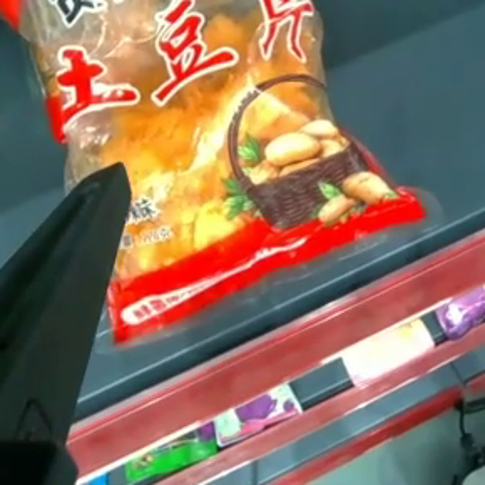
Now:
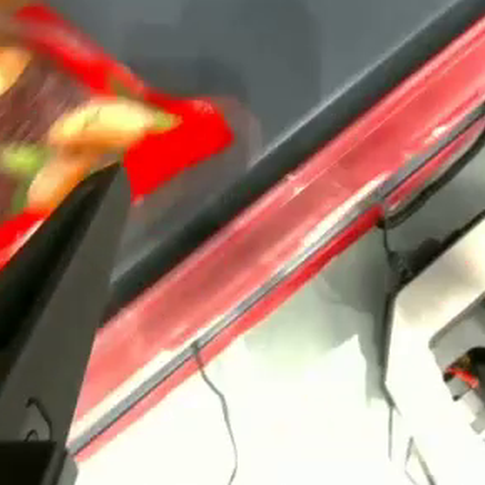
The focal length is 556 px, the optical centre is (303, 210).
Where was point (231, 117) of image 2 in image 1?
[425, 202]
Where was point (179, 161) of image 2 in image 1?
[393, 220]
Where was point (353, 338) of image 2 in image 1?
out of view
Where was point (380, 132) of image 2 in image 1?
out of view
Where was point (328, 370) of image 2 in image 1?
out of view
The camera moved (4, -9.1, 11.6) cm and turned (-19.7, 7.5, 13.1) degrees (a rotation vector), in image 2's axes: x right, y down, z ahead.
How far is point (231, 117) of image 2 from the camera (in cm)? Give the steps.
Match in image 1: (425, 202)
Lens distortion: small
With the camera's turn undone = (425, 202) rotated by (19.7, -7.5, -13.1) degrees = (329, -16)
Parallax in y = -16 - 117 = -133 px
Pixels from centre = -16 - 210 = -226 px
Depth = (focal length * move down - pixels from centre * move ahead) / parallax = (556 * (-9.1) - (-226) * 11.6) / (-133) = (-5059.6 - (-2621.6)) / (-133) = -2438 / (-133) = 18.3 cm
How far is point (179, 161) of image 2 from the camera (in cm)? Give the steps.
Match in image 1: (393, 220)
Lens distortion: small
With the camera's turn undone = (393, 220) rotated by (19.7, -7.5, -13.1) degrees = (300, 11)
Parallax in y = 11 - 161 = -150 px
Pixels from centre = 11 - 210 = -199 px
Depth = (focal length * move down - pixels from centre * move ahead) / parallax = (556 * (-9.1) - (-199) * 11.6) / (-150) = (-5059.6 - (-2308.4)) / (-150) = -2751.2 / (-150) = 18.3 cm
